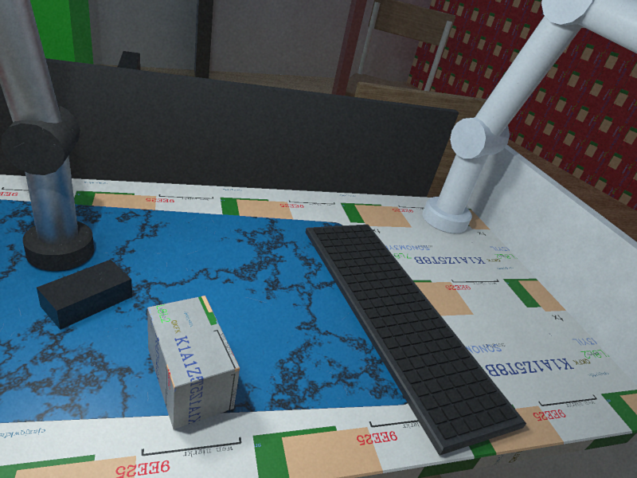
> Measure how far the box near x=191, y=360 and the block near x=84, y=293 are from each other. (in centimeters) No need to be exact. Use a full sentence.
The direct distance between the box near x=191, y=360 and the block near x=84, y=293 works out to 19 cm.
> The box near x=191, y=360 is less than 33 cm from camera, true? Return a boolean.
False
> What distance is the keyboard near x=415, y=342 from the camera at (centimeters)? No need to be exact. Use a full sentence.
Seen from the camera, the keyboard near x=415, y=342 lies at a depth of 62 cm.
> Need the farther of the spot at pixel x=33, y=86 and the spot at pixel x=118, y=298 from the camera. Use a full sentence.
Of the spot at pixel x=33, y=86 and the spot at pixel x=118, y=298, the one farther from the camera is the spot at pixel x=118, y=298.
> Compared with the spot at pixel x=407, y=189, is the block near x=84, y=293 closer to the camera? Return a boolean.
True
